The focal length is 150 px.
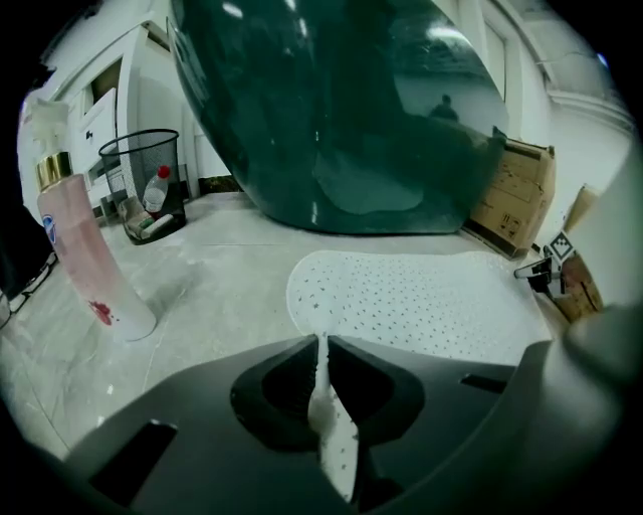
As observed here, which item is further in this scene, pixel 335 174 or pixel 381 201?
pixel 381 201

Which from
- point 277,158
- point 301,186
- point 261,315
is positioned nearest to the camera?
point 261,315

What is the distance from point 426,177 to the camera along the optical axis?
0.944ft

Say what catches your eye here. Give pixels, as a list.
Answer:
- dark green bathtub (342, 102)
- wire waste bin (145, 181)
- pink bottle (85, 252)

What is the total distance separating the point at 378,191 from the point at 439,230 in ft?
1.162

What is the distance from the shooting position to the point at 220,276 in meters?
0.211

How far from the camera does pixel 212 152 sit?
1.910 ft

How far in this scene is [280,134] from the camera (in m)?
0.203

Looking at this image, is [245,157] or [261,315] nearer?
[261,315]

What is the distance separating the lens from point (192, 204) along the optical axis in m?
0.526

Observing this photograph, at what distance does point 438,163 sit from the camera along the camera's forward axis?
26.6 cm

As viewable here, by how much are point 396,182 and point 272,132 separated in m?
0.255

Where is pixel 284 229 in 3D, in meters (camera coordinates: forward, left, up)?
(0.361, 0.091, 0.070)

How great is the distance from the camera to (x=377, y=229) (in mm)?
369

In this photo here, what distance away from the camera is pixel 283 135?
0.668 ft

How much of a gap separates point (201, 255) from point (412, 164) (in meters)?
0.457

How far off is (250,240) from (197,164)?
0.754 m

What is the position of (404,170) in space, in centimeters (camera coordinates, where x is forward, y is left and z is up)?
(26.5, -16.9, 18.1)
